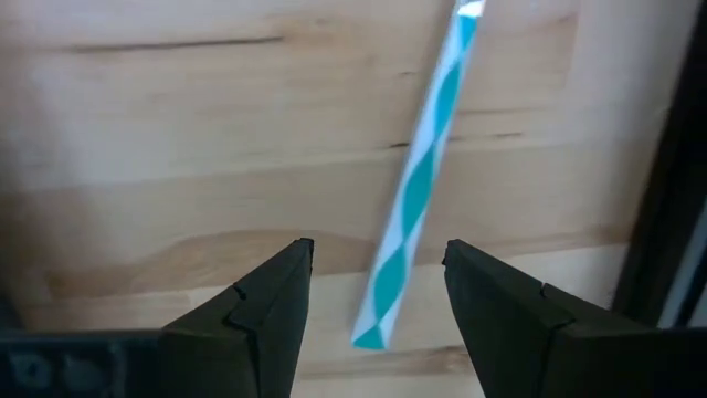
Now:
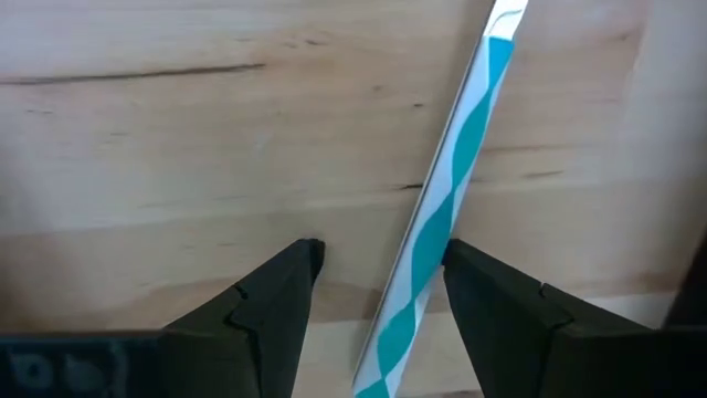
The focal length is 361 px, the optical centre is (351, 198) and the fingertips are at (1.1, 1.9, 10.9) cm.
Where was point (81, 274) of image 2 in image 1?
[111, 227]
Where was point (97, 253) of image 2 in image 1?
[127, 207]
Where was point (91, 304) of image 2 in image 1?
[117, 256]
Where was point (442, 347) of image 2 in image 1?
[429, 300]
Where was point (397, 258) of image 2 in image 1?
[387, 216]
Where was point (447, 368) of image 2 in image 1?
[435, 321]
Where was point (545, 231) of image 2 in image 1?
[512, 186]
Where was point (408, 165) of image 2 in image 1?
[396, 125]
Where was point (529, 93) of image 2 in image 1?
[492, 65]
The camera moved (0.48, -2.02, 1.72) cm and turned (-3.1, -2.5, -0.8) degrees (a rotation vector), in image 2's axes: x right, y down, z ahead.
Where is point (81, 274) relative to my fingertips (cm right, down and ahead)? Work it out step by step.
In image 1: (111, 227)
Lens distortion: small
With the camera's turn undone = (111, 227) rotated by (3.1, 2.5, 0.8) degrees = (133, 204)
Shift in y = 204 − 274 = -70 px
Pixels from centre = 204 − 198 = 6 px
Depth = (focal length × move down − pixels from centre × move ahead) / shift = (361 × (-2.02) − 6 × 1.72) / (-70) = (-729.22 − 10.32) / (-70) = -739.54 / (-70) = 10.6 cm
Right of the camera = (x − centre x) × depth / focal length = (81 − 351) × 10.6 / 361 = -7.9 cm
Down from the camera = (y − centre y) × depth / focal length = (274 − 198) × 10.6 / 361 = 2.2 cm
From the fingertips = (right, down, depth) − fingertips = (-7.9, 2.2, 10.6) − (1.1, 1.9, 10.9) = (-9.0, 0.3, -0.3) cm
Between the fingers? no
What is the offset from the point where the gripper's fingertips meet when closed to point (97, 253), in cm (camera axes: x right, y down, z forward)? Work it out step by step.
In image 1: (127, 207)
Lens distortion: small
With the camera's turn undone = (127, 207) rotated by (3.1, 2.5, 0.8) degrees = (148, 185)
Shift in y = 185 − 253 = -68 px
Pixels from centre = 185 − 198 = -13 px
Depth = (focal length × move down − pixels from centre × move ahead) / shift = (361 × (-2.02) − (-13) × 1.72) / (-68) = (-729.22 − (-22.36)) / (-68) = -706.86 / (-68) = 10.4 cm
Right of the camera = (x − centre x) × depth / focal length = (97 − 351) × 10.4 / 361 = -7.3 cm
Down from the camera = (y − centre y) × depth / focal length = (253 − 198) × 10.4 / 361 = 1.6 cm
From the fingertips = (right, down, depth) − fingertips = (-7.3, 1.6, 10.4) − (1.1, 1.9, 10.9) = (-8.4, -0.3, -0.5) cm
Between the fingers? no
